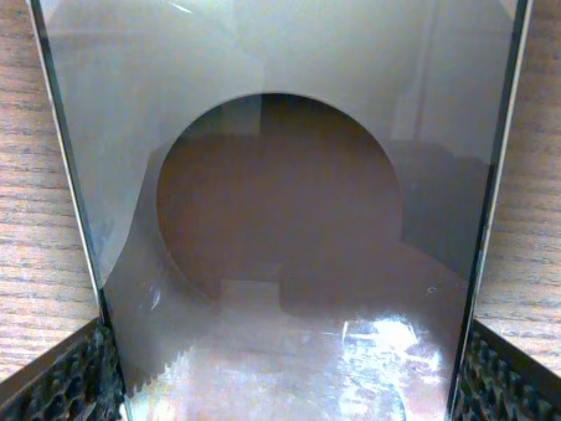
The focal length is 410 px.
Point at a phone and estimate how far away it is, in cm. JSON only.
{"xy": [282, 103], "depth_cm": 7.1}
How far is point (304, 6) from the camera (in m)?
0.065
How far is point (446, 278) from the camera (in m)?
0.083
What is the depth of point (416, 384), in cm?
9.1
